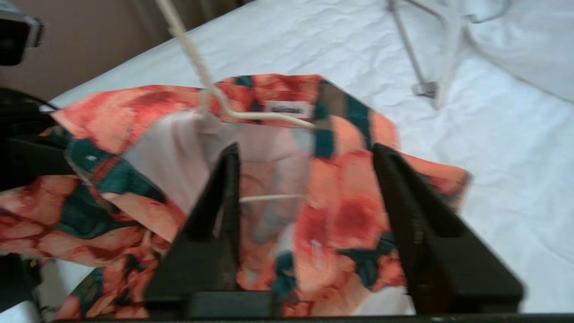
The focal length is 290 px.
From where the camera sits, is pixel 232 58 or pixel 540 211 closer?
pixel 540 211

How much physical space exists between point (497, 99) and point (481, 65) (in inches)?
3.39

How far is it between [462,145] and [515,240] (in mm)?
174

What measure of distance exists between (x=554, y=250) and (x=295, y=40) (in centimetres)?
64.4

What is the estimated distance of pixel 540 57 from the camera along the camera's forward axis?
19.93 inches

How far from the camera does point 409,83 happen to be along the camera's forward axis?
60.0cm

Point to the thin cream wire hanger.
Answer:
[251,115]

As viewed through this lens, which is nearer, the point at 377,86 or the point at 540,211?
the point at 540,211

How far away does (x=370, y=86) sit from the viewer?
0.618m

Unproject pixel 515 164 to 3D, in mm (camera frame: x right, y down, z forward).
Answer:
(382, 4, 481)

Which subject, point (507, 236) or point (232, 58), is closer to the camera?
point (507, 236)

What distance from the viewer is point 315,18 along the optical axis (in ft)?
2.468

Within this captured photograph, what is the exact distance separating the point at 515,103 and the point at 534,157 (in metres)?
0.114

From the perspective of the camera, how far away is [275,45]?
2.397ft

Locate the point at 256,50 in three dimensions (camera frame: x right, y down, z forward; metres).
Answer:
(-0.080, -0.285, 0.734)

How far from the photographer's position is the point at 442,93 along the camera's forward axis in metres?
0.562

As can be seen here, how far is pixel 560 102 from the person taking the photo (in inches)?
20.41

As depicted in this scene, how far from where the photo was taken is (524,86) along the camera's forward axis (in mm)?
545
